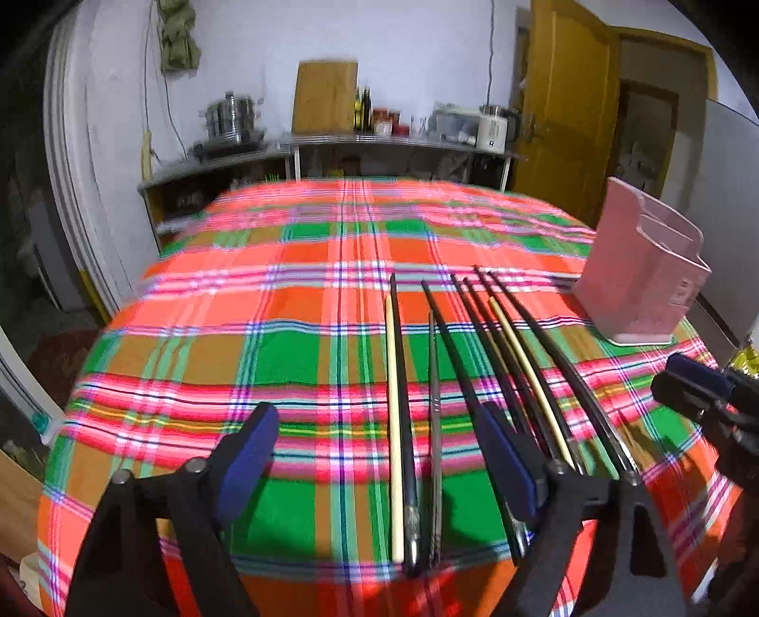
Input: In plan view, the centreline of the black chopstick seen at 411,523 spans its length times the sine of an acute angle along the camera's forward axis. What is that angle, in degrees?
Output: Approximately 86°.
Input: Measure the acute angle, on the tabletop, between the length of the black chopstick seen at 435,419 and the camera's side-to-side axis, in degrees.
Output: Approximately 87°.
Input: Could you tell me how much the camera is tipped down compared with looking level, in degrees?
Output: Approximately 40°.
